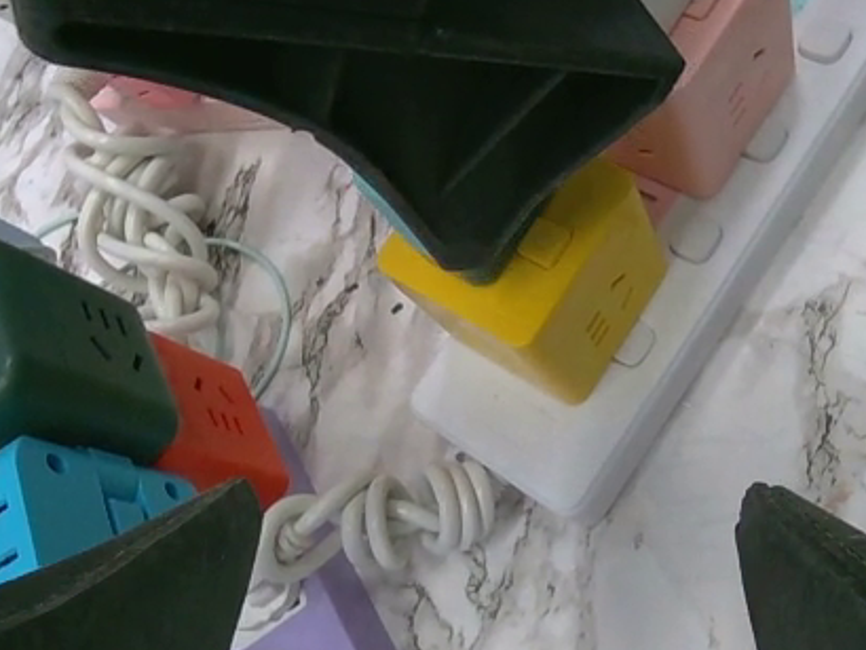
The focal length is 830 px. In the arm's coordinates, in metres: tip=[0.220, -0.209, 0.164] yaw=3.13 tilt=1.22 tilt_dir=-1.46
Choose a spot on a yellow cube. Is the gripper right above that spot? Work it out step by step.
Yellow cube: pixel (565, 304)
Where the gripper would land: (652, 590)
Offset right in the picture ~ -0.005 m
Offset up in the picture ~ 0.069 m
Picture right, in the arm's axes = (cos(yaw), sin(yaw)) = (cos(3.13), sin(3.13)) = (-1.000, 0.012)
Picture up, in the arm's axes = (-sin(yaw), cos(yaw)) = (-0.012, -1.000)
Move = offset right * picture right + offset up * picture up = -0.005 * (-1.000, 0.012) + 0.069 * (-0.012, -1.000) = (0.004, -0.069) m
Target = tip + move = (0.220, -0.209) + (0.004, -0.069) = (0.224, -0.278) m
Distance to move = sqrt(0.004**2 + (-0.069)**2) = 0.069 m
Lined up (within 0.02 m)? 0.069 >= 0.02, so no
